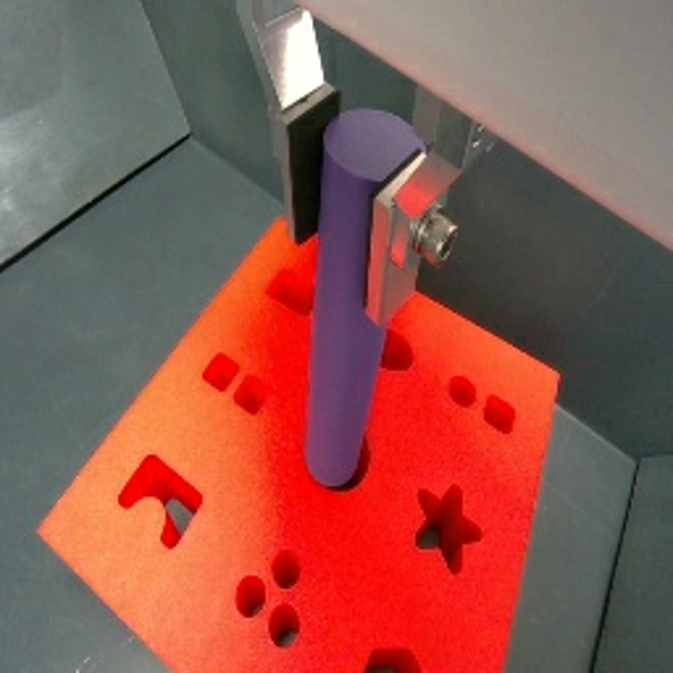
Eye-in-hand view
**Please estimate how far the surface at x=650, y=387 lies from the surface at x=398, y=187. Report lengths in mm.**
271 millimeters

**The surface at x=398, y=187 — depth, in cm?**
11.6 centimeters

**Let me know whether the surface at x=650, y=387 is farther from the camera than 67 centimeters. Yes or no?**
no

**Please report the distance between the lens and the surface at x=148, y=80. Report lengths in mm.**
450 millimeters

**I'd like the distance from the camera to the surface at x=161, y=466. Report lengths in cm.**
24.3 centimeters

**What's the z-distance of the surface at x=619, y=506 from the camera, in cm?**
28.9 centimeters

